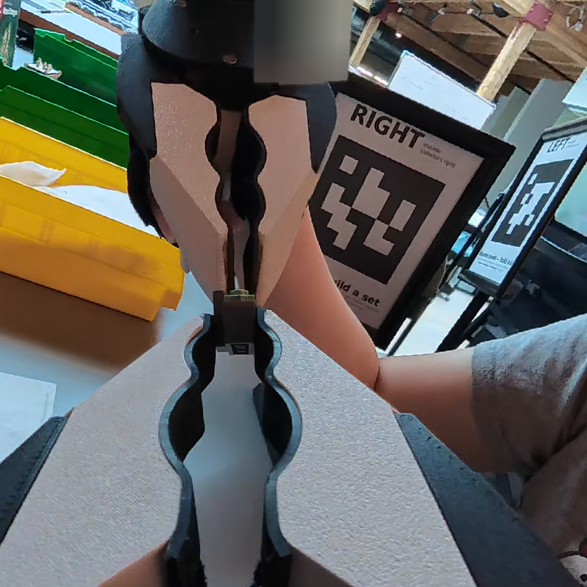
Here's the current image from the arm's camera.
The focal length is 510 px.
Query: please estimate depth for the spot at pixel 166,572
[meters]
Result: The spot at pixel 166,572 sits about 0.064m away.
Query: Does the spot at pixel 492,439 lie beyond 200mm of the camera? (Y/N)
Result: Y
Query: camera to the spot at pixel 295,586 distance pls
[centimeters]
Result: 6.6cm.
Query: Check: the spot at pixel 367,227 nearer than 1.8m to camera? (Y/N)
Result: Y
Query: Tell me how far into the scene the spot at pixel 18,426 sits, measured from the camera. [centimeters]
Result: It's 34.0cm away.
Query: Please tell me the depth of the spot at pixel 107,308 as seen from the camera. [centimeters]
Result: Approximately 55.2cm.
